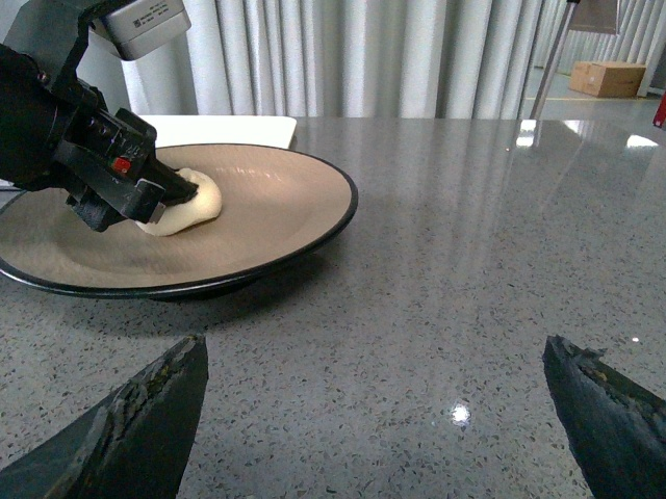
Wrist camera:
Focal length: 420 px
Prompt: Is the plate at (287, 202) left or right of the gripper, and by how much?
Response: 0.044 meters to the left

Prompt: I want to know how far the plate at (287, 202) is from the camera.
Response: 0.317 meters

